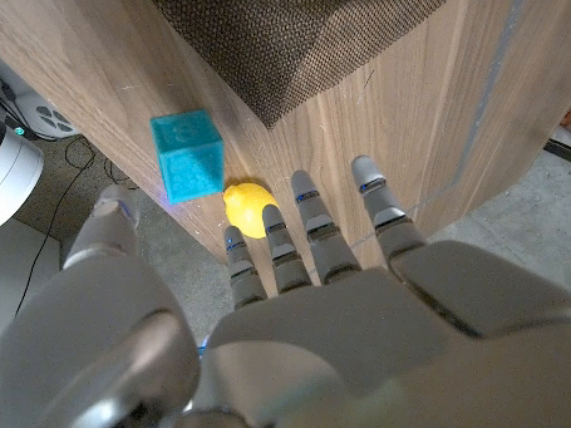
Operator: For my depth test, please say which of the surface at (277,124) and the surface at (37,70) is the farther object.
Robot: surface at (277,124)
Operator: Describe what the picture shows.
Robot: A grey robotic hand reaches over a wooden table holding a teal block, a yellow lemon and a dark woven mat.
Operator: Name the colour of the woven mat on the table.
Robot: Dark brown
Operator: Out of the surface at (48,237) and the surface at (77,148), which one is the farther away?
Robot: surface at (48,237)
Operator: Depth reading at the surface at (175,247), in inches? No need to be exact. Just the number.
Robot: 49
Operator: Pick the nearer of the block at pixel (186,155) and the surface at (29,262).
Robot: block at pixel (186,155)
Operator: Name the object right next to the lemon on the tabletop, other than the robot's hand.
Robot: A teal block
